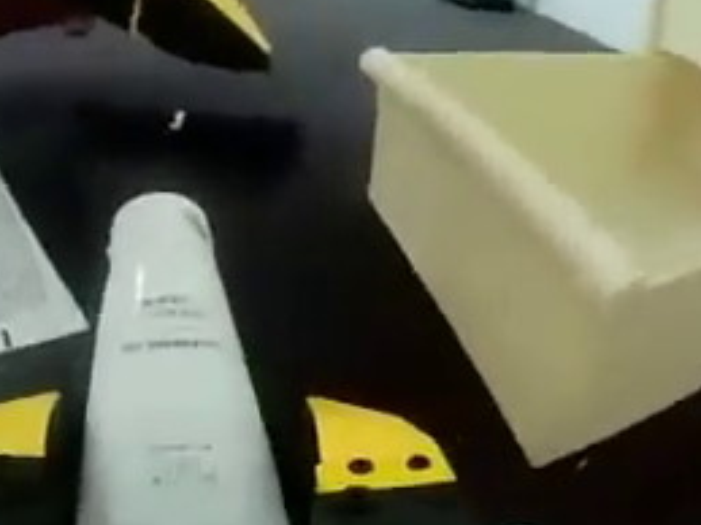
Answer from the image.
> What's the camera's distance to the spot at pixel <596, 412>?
About 121 mm.
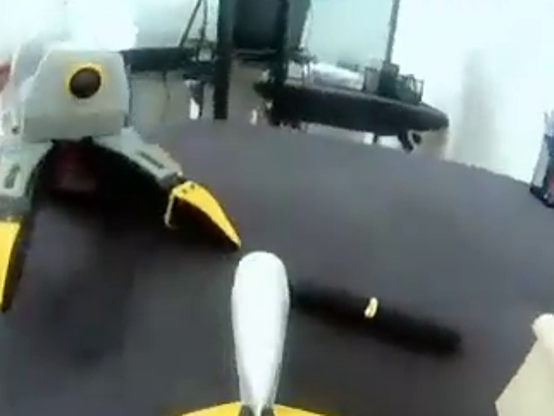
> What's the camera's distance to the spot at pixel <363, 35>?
About 2143 mm.
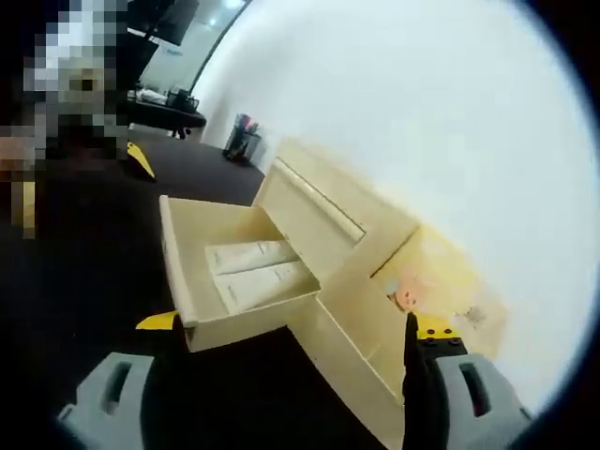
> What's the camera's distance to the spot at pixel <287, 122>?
About 508 mm.
